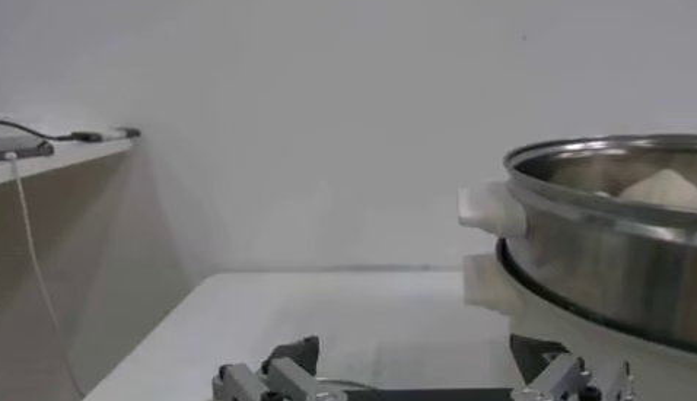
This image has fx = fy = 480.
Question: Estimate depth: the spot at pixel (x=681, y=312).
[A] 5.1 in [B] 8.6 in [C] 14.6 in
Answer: B

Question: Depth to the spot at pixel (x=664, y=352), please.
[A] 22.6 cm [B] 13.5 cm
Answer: A

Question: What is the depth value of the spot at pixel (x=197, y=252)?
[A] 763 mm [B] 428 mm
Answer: A

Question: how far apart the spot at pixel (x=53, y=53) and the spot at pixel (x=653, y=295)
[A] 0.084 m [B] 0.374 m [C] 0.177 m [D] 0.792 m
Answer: D

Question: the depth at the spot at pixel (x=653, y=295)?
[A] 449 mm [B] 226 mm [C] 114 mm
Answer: B

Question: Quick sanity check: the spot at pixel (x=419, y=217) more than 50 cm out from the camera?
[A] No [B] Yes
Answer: B

